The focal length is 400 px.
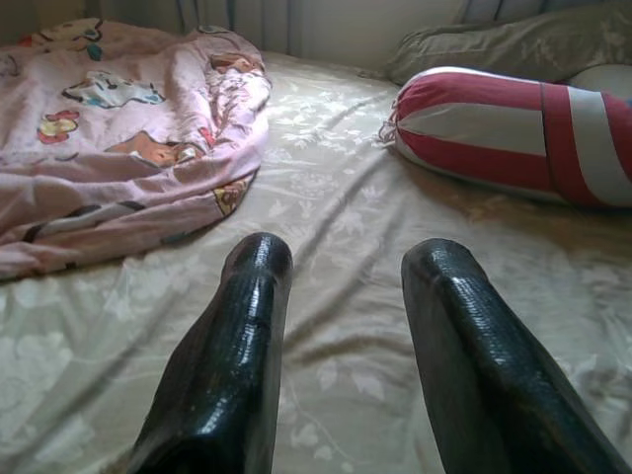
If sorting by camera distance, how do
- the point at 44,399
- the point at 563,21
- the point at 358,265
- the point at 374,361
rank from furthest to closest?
the point at 563,21
the point at 358,265
the point at 374,361
the point at 44,399

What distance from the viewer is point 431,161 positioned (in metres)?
0.74

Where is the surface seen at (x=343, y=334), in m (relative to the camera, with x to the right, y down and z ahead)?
(0.028, 0.107, 0.434)

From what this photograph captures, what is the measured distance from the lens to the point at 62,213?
46.3 cm

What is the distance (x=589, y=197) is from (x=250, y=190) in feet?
1.94

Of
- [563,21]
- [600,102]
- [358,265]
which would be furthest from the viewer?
[563,21]

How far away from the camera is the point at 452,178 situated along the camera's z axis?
0.77m

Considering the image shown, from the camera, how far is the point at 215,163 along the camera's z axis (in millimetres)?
578

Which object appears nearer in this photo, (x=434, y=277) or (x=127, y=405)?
(x=434, y=277)

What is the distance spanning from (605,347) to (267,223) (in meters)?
0.46

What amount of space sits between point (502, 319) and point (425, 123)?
2.318 feet

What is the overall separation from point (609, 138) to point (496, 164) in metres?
0.17

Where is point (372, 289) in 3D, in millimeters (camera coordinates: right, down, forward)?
(69, 66, 498)

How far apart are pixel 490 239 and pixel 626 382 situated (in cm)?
25.8

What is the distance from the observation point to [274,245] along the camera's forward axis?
0.10 metres

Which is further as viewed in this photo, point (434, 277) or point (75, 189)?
point (75, 189)

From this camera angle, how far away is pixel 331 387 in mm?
383

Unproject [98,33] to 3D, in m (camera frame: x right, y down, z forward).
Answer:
(-0.587, -0.547, 1.053)

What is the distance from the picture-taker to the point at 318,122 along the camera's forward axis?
35.24 inches

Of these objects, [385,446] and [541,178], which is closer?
[385,446]

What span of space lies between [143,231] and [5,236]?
0.14 m

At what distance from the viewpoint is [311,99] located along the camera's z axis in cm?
101.0

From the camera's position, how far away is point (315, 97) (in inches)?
40.50
